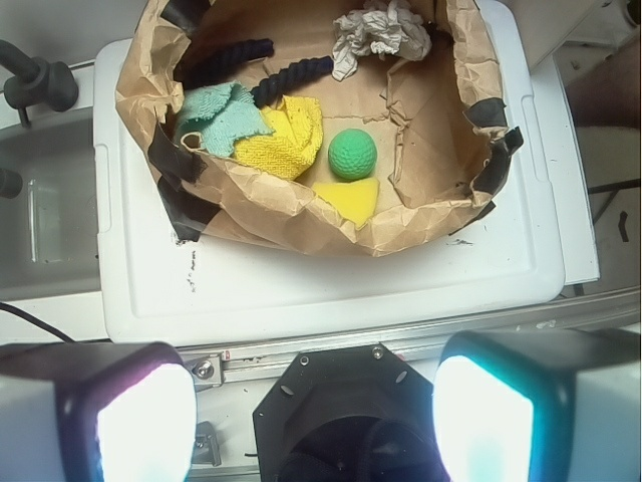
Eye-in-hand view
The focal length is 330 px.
Range to the yellow wedge? Answer in centimetres.

26.0 cm

Grasp planning: width of the green sponge? Answer in centimetres.

3.9 cm

At what distance from the camera does the white lid appear? Answer in centimetres.

27.8 cm

